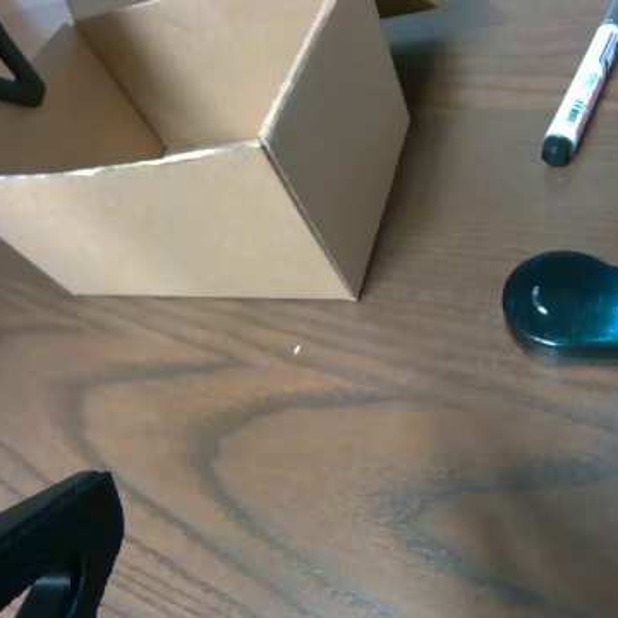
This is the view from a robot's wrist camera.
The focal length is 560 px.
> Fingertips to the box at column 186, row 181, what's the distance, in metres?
0.167
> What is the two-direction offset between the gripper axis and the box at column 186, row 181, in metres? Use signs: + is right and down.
[-0.075, -0.025]
